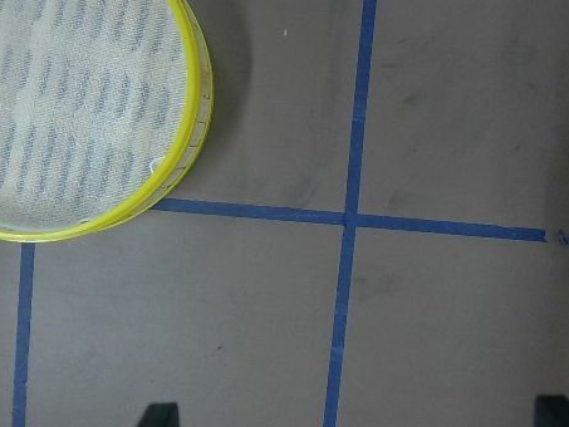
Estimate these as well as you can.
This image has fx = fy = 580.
The depth of the point at 28,302 is 46.0 cm.
The depth of the point at 79,377 is 46.7 cm.
The camera's distance to the point at 368,133 comes out to 43.9 cm.
The camera is separated from the point at 212,0 by 42.9 cm.
From the point at 79,377 to the point at 28,302 it is 7.1 cm.
The estimated distance from the point at 212,0 to the point at 533,317 is 34.8 cm.
The point at 344,323 and the point at 108,388 sit about 19.2 cm from each other.
